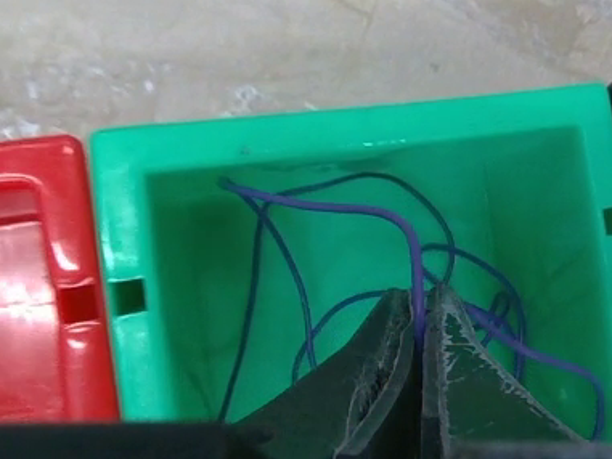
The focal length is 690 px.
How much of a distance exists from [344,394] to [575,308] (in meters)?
0.109

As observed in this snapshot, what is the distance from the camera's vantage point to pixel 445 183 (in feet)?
0.761

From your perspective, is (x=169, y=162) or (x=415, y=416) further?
(x=169, y=162)

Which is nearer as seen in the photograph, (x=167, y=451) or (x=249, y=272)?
(x=167, y=451)

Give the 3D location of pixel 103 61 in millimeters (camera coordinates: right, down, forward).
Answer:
(-62, -53, 233)

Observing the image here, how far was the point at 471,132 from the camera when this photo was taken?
15.7 cm

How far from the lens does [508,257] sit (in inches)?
8.71

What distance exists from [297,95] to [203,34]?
0.036 meters

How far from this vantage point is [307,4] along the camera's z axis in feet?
0.774

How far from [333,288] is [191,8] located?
0.102m

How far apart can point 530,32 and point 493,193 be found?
0.065m

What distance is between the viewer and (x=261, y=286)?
0.229 m

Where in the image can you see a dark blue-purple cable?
(314,206)

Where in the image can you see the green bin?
[349,113]

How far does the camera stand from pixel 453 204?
233 mm

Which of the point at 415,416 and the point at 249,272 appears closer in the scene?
the point at 415,416

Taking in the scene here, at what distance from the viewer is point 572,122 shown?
0.159m

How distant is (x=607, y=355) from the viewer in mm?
161

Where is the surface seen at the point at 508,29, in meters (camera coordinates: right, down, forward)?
(0.073, -0.073, 0.239)
